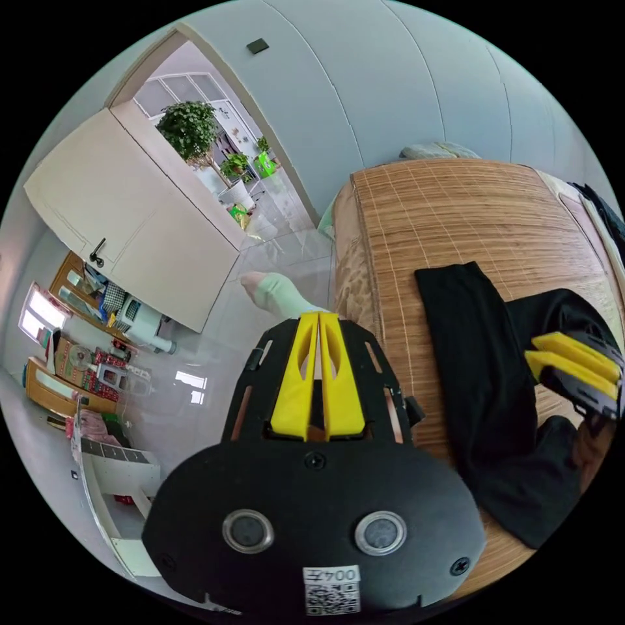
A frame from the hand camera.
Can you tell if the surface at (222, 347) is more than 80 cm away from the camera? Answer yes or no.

Yes

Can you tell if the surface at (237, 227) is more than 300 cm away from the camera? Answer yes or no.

No

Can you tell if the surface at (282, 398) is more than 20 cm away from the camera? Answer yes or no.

No

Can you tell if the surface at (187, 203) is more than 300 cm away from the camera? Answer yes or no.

No

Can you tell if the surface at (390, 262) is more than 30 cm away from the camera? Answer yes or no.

Yes

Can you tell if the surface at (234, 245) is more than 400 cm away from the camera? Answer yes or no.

No

